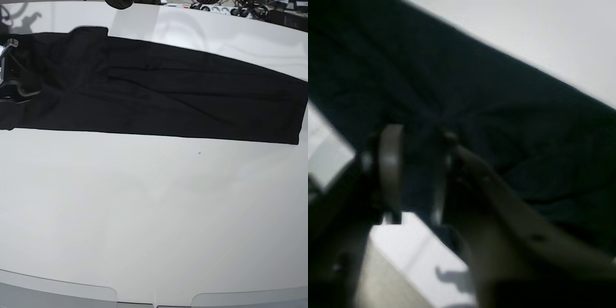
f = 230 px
**Is the camera more than 16 centimetres away from the t-shirt near x=504, y=107?**
Yes

**Say the depth of pixel x=481, y=67. (in cm)**
29

**Tell me if pixel x=383, y=98 is nearer to the camera than 10 centimetres.**
No

